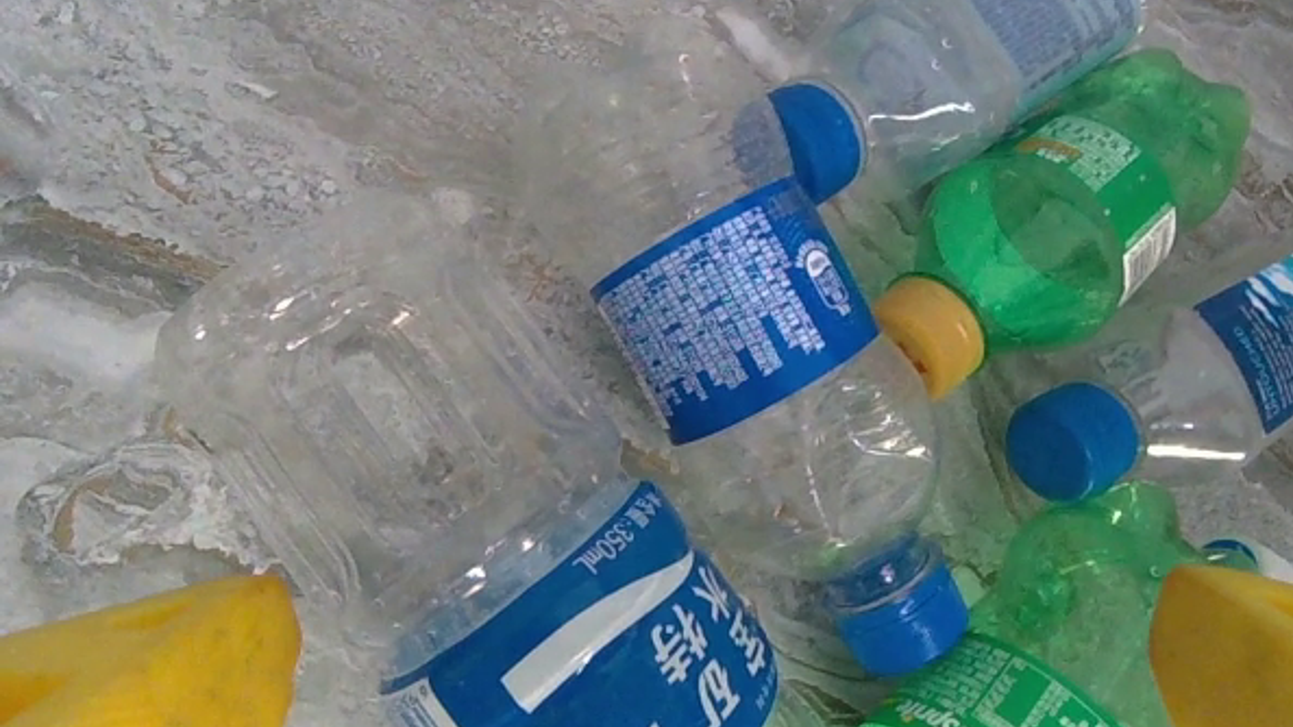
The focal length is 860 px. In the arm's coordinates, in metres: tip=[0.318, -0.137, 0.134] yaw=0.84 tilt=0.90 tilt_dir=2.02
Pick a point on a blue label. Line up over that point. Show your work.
Blue label: pixel (736, 310)
Going straight down, the gripper lands at: (576, 622)
Error right in the image ≈ 0.032 m
Error up in the image ≈ 0.060 m
Image right, in the arm's axes = (cos(yaw), sin(yaw)) = (cos(0.84), sin(0.84)) = (0.667, 0.745)
Image up, in the arm's axes = (-sin(yaw), cos(yaw)) = (-0.745, 0.667)
Move = error right × image right + error up × image up = 0.032 × (0.667, 0.745) + 0.060 × (-0.745, 0.667) = (-0.023, 0.064) m
Target = tip + move = (0.318, -0.137) + (-0.023, 0.064) = (0.295, -0.073) m
Length of the move = √((-0.023)² + 0.064²) = 0.068 m
Lined up to begin with (within 0.02 m)? 0.068 ≥ 0.02, so no
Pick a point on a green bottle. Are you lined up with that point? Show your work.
Green bottle: pixel (1041, 233)
Going straight down, the gripper lands at: (576, 622)
Error right in the image ≈ 0.121 m
Error up in the image ≈ 0.095 m
Image right, in the arm's axes = (cos(yaw), sin(yaw)) = (cos(0.84), sin(0.84)) = (0.667, 0.745)
Image up, in the arm's axes = (-sin(yaw), cos(yaw)) = (-0.745, 0.667)
Move = error right × image right + error up × image up = 0.121 × (0.667, 0.745) + 0.095 × (-0.745, 0.667) = (0.010, 0.154) m
Target = tip + move = (0.318, -0.137) + (0.010, 0.154) = (0.328, 0.017) m
Length of the move = √(0.010² + 0.154²) = 0.154 m
Lined up (within 0.02 m)? 0.154 ≥ 0.02, so no
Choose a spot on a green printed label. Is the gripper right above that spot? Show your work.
Green printed label: pixel (1128, 183)
Going straight down, the gripper lands at: (576, 622)
Error right in the image ≈ 0.147 m
Error up in the image ≈ 0.112 m
Image right, in the arm's axes = (cos(yaw), sin(yaw)) = (cos(0.84), sin(0.84)) = (0.667, 0.745)
Image up, in the arm's axes = (-sin(yaw), cos(yaw)) = (-0.745, 0.667)
Move = error right × image right + error up × image up = 0.147 × (0.667, 0.745) + 0.112 × (-0.745, 0.667) = (0.015, 0.184) m
Target = tip + move = (0.318, -0.137) + (0.015, 0.184) = (0.333, 0.047) m
Length of the move = √(0.015² + 0.184²) = 0.185 m
Lined up (within 0.02 m)? 0.185 ≥ 0.02, so no
